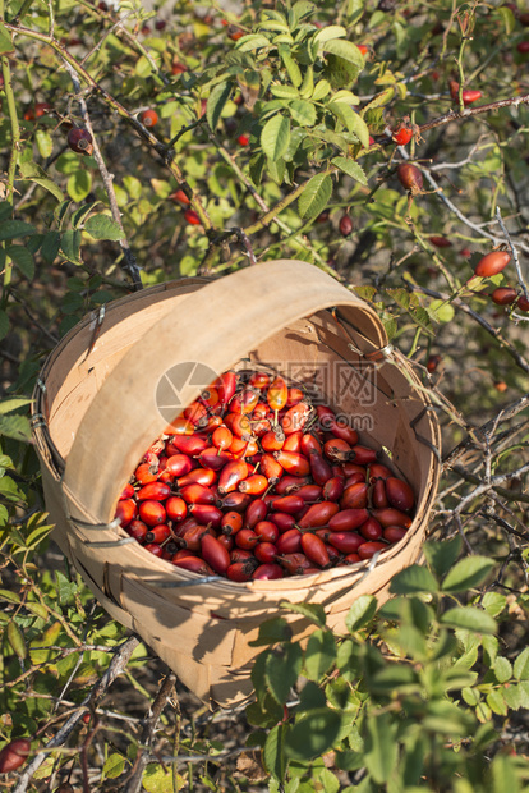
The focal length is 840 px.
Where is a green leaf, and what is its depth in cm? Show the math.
Location: (381, 747)
Opposite edges: (380, 784), (381, 714)
Size in the image = sqrt((381 - 380)^2 + (784 - 714)^2) = 70 px
Actual size: about 3.0 cm
Distance from the camera = focal length * actual size / size in the image = 840 * 3.0 / 70 = 36.0 cm
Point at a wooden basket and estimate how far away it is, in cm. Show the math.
Location: (129, 421)
Opposite edges: (133, 628), (306, 264)
Size in the image = sqrt((306 - 133)^2 + (628 - 264)^2) = 403 px
Actual size: about 24.9 cm
Distance from the camera = focal length * actual size / size in the image = 840 * 24.9 / 403 = 51.9 cm
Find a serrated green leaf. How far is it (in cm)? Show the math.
Location: (469, 619)
Opposite edges: (441, 615), (496, 626)
Size in the image = sqrt((496 - 441)^2 + (626 - 615)^2) = 56 px
Actual size: about 2.7 cm
Distance from the camera = focal length * actual size / size in the image = 840 * 2.7 / 56 = 40.5 cm
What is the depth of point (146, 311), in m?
0.67
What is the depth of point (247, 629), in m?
0.51
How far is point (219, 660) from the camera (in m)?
0.53
